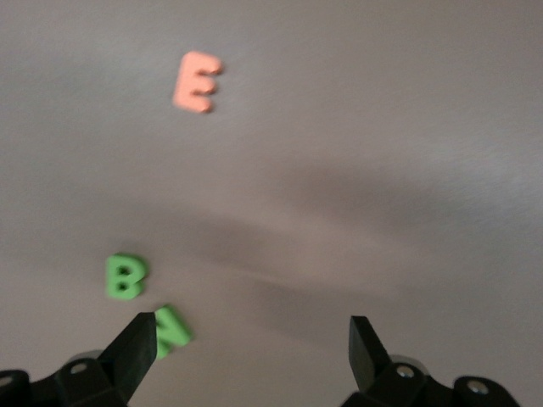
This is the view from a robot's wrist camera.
How far should the jaws open to grab the green letter near 125,270? Roughly is fine. Don't use digits. Answer: twenty-five millimetres
